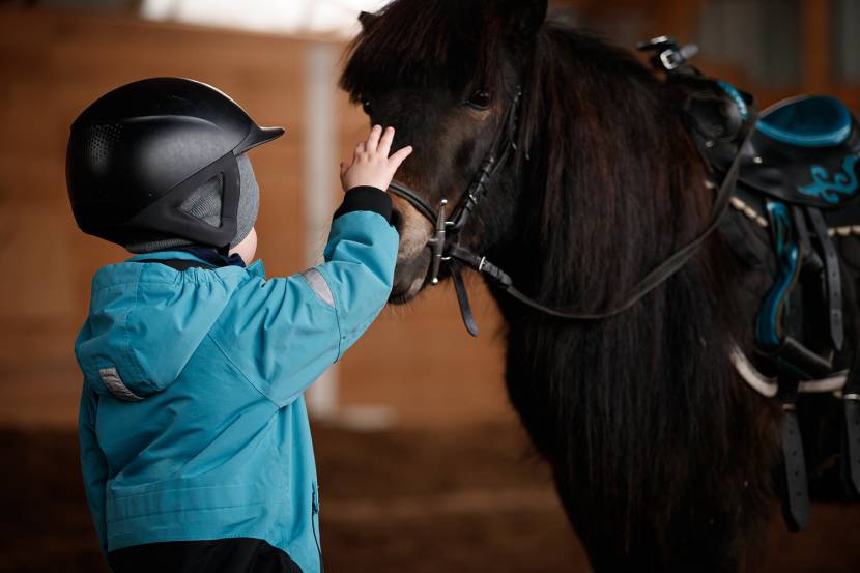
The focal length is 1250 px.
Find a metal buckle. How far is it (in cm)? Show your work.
Location: (437, 244)
Endpoints: (433, 284), (443, 199)
Span in pixels = √((443 − 433)² + (284 − 199)²) = 86 px
Real span ≈ 11.2 cm
Depth = focal length × real span / span in pixels = 1250 × 11.2 / 86 = 162.8 cm
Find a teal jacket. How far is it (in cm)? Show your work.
Location: (218, 391)
Endpoints: (103, 549), (354, 210)
Span in pixels = √((354 − 103)² + (549 − 210)²) = 422 px
Real span ≈ 47.3 cm
Depth = focal length × real span / span in pixels = 1250 × 47.3 / 422 = 140.1 cm
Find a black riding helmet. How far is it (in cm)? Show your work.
Location: (158, 161)
Endpoints: (68, 196), (280, 127)
Span in pixels = √((280 − 68)² + (196 − 127)²) = 223 px
Real span ≈ 25.4 cm
Depth = focal length × real span / span in pixels = 1250 × 25.4 / 223 = 142.4 cm
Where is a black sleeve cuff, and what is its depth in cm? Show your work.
Location: (366, 202)
Endpoints: (341, 203), (391, 202)
Span in pixels = √((391 − 341)² + (203 − 202)²) = 50 px
Real span ≈ 5.9 cm
Depth = focal length × real span / span in pixels = 1250 × 5.9 / 50 = 147.5 cm
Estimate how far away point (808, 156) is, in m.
2.00
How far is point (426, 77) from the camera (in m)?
1.67
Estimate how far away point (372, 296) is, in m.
1.43
